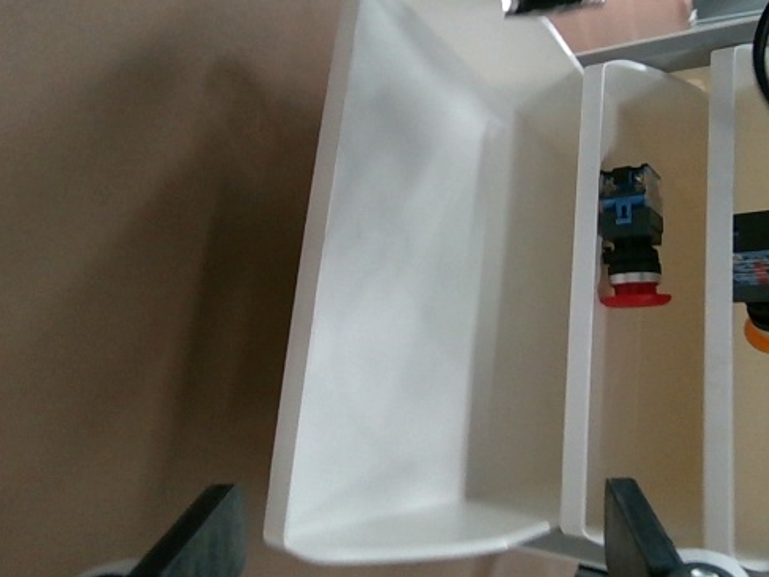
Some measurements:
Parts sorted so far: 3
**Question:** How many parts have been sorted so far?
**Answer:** 3 parts

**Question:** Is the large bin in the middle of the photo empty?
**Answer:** Yes, it is.

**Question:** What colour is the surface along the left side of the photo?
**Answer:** Brown

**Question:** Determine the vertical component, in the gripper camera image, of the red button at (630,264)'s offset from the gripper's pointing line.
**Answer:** up: 4.6 cm

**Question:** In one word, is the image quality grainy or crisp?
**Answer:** Grainy

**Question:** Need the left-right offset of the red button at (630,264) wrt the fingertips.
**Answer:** right: 10.0 cm

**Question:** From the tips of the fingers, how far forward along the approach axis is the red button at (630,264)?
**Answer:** 17.7 cm

